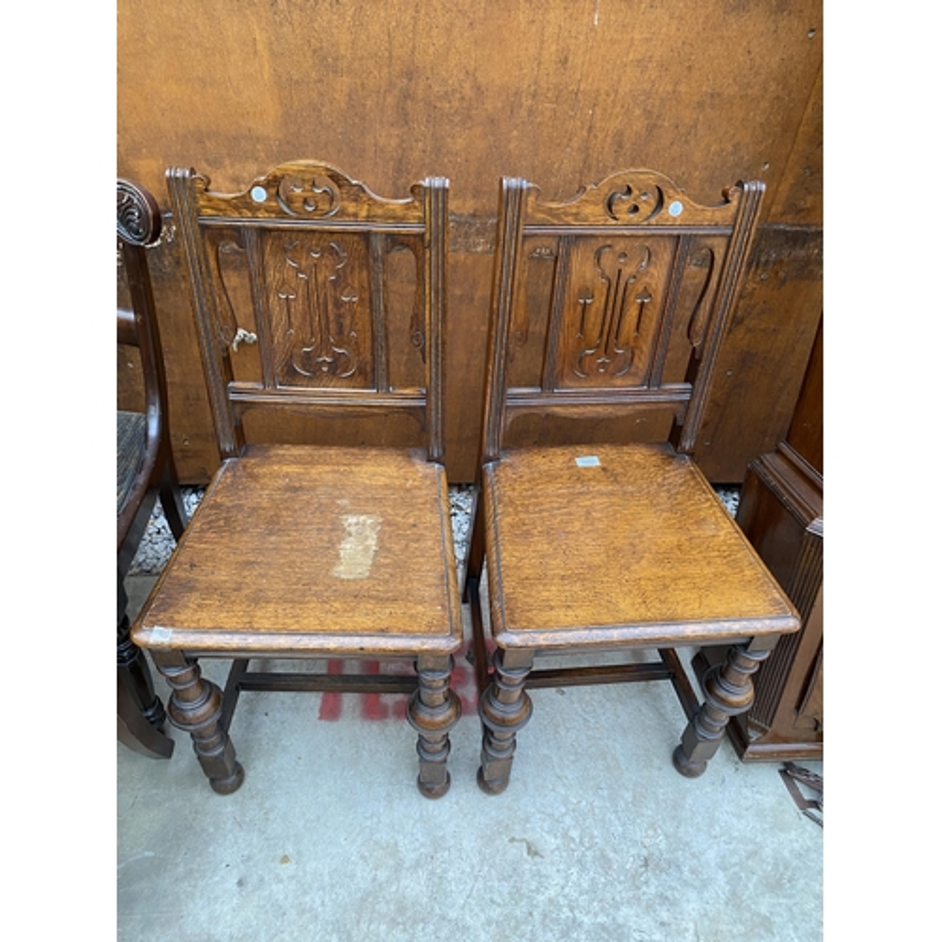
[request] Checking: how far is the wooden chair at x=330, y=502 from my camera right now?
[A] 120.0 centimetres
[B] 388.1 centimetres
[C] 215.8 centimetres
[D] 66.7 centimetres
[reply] A
